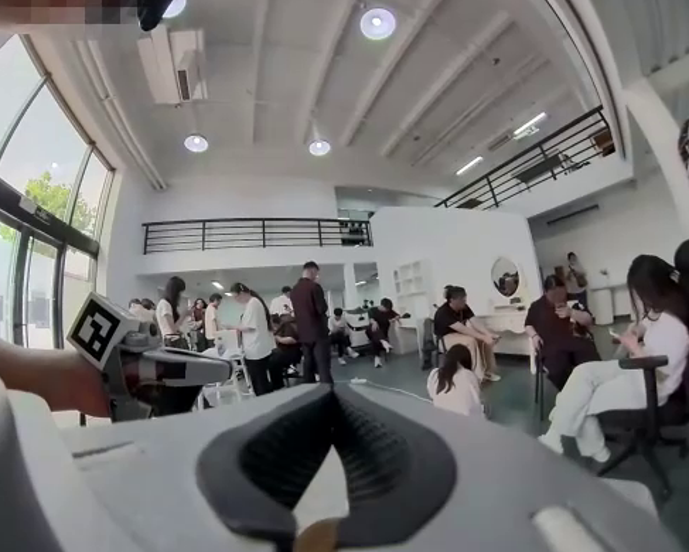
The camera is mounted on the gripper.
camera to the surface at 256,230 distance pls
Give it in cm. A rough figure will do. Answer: approx. 511 cm
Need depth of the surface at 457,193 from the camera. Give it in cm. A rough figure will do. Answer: approx. 526 cm
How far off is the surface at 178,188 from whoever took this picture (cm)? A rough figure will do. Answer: approx. 454 cm
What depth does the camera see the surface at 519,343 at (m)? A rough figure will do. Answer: approx. 2.51 m
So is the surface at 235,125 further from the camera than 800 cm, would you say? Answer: no
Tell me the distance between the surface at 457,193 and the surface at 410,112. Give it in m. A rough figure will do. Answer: approx. 2.74 m
